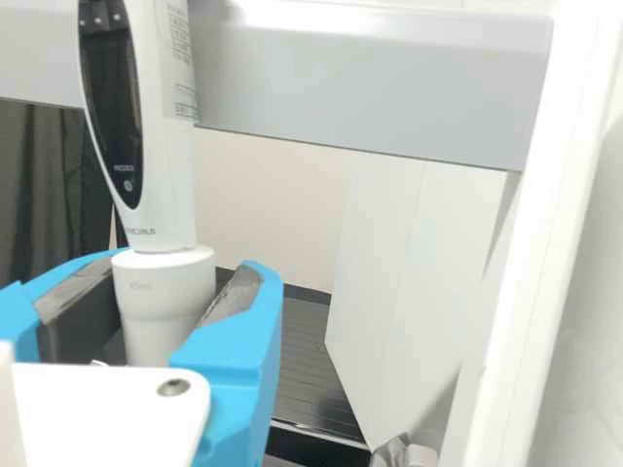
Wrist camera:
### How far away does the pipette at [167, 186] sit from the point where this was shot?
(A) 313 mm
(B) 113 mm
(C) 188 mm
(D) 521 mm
(B) 113 mm

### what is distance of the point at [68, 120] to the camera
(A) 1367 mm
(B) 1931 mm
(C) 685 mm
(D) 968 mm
(D) 968 mm

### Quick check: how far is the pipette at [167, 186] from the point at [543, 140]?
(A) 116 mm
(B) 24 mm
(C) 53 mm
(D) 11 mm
(A) 116 mm

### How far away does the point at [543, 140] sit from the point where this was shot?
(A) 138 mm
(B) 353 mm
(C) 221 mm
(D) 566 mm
(A) 138 mm

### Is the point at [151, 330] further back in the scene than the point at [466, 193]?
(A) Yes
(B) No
(B) No

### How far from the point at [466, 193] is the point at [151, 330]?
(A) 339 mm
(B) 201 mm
(B) 201 mm

